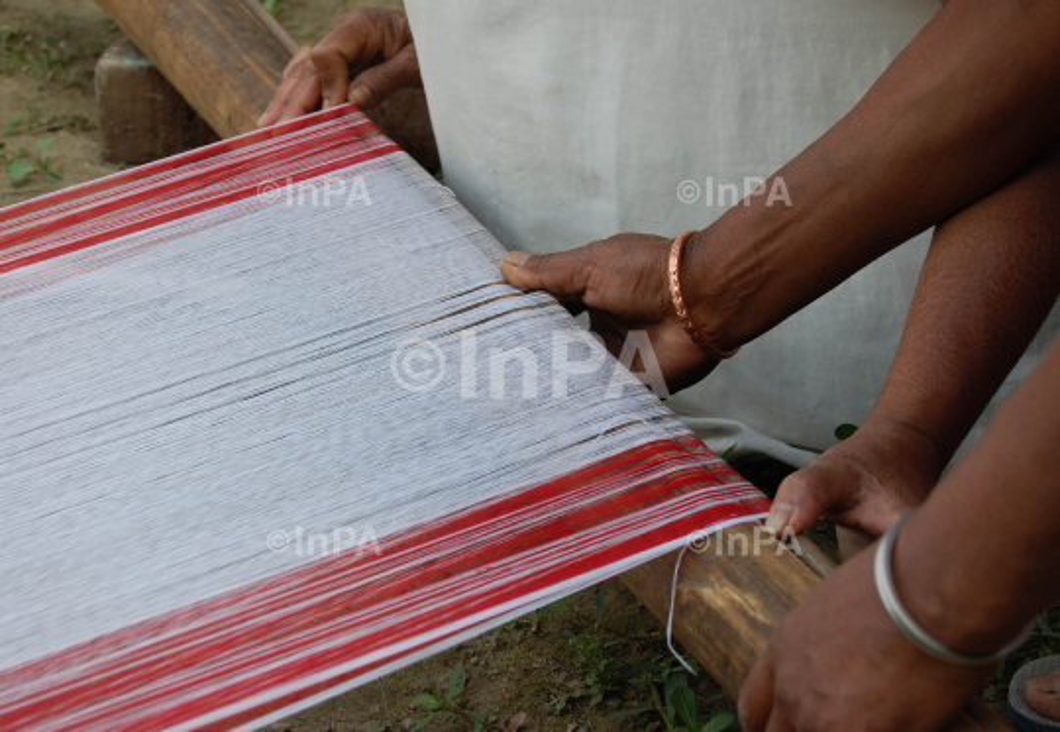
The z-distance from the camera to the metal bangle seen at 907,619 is 0.615 metres.
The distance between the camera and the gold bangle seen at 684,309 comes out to 0.859 metres.
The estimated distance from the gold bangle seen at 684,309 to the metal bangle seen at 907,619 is 0.281 metres.
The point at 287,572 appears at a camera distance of 0.715 metres.
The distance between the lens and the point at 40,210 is 0.951 metres.
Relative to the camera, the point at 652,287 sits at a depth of 0.868 metres.
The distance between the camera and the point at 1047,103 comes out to 0.769 metres.
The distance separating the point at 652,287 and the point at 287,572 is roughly 0.266 metres.
